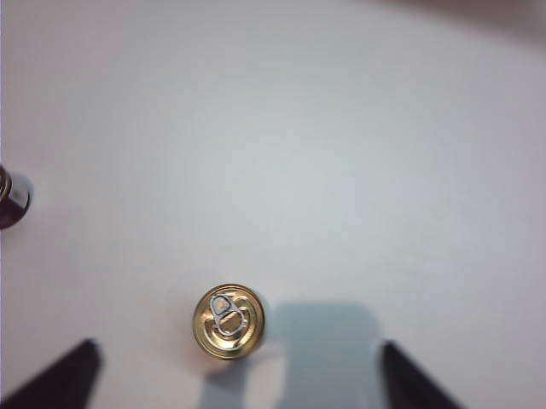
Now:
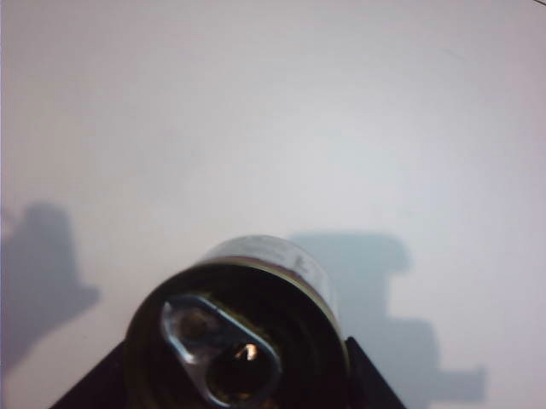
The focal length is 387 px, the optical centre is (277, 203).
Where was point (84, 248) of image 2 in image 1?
out of view
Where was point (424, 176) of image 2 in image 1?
[139, 87]
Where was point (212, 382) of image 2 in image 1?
moved
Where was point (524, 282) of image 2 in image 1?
[202, 132]
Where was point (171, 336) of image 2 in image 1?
moved
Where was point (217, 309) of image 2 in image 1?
moved
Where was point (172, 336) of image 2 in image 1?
moved
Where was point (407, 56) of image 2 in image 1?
[124, 19]
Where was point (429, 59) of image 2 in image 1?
[139, 19]
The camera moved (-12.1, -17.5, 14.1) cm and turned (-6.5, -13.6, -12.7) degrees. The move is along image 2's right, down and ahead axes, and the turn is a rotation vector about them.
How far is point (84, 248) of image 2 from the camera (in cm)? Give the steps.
Match in image 1: out of view, so can't triangulate
Estimated depth ≈ 30.4 cm
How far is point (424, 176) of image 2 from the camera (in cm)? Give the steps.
Match in image 1: (139, 87)
Lens distortion: small
Corrected for the turn = (139, 87) rotated by (6.5, 13.6, 12.7) degrees = (265, 26)
Shift in x = 265 − 424 = -159 px
Pixels from centre = 265 − 277 = -12 px
Depth = (focal length × move right − pixels from centre × move ahead) ÷ shift = (387 × (-12.1) − (-12) × 14.1) ÷ (-159) = (-4682.7 − (-169.2)) ÷ (-159) = -4513.5 ÷ (-159) = 28.4 cm
